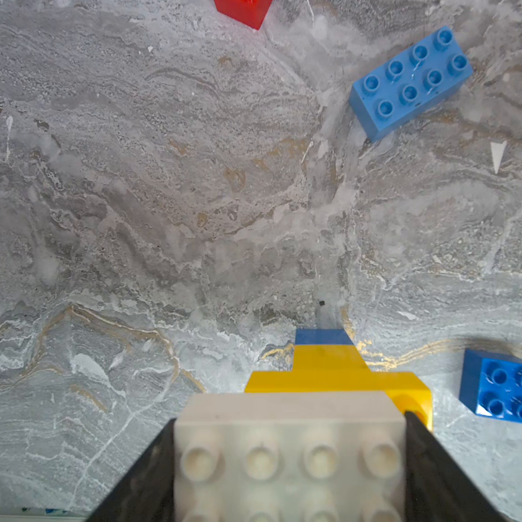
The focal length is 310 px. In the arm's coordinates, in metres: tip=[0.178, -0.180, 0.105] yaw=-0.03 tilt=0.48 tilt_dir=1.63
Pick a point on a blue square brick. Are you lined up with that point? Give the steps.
Blue square brick: pixel (498, 379)
Going straight down, the gripper lands at: (291, 428)
Offset right in the image ≈ 0.113 m
Offset up in the image ≈ -0.016 m, after correcting for the viewing angle (in raw pixels, the point is above the landing spot)
Image right, in the arm's axes = (cos(yaw), sin(yaw)) = (cos(-0.03), sin(-0.03)) = (1.000, -0.030)
Image up, in the arm's axes = (-sin(yaw), cos(yaw)) = (0.030, 1.000)
Move = offset right × image right + offset up × image up = 0.113 × (1.000, -0.030) + (-0.016) × (0.030, 1.000) = (0.113, -0.019) m
Target = tip + move = (0.178, -0.180) + (0.113, -0.019) = (0.291, -0.199) m
Distance to move = √(0.113² + (-0.019)²) = 0.115 m
Lined up (within 0.02 m)? 0.115 ≥ 0.02, so no
